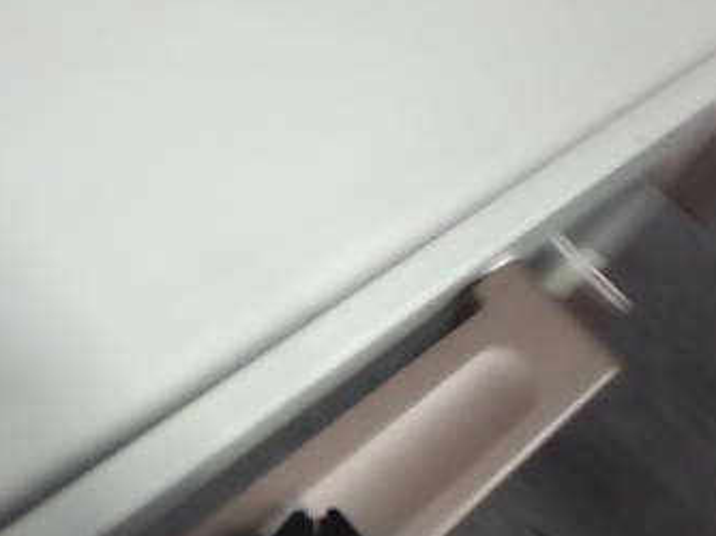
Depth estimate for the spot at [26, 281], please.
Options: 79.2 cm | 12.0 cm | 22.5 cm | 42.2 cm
12.0 cm
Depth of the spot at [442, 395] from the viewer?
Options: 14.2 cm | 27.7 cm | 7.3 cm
14.2 cm
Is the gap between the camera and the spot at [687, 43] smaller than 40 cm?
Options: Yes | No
Yes
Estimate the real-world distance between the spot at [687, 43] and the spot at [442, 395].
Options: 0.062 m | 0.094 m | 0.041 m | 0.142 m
0.094 m
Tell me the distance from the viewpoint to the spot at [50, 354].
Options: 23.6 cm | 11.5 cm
11.5 cm
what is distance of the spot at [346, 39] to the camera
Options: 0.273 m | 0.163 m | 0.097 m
0.163 m
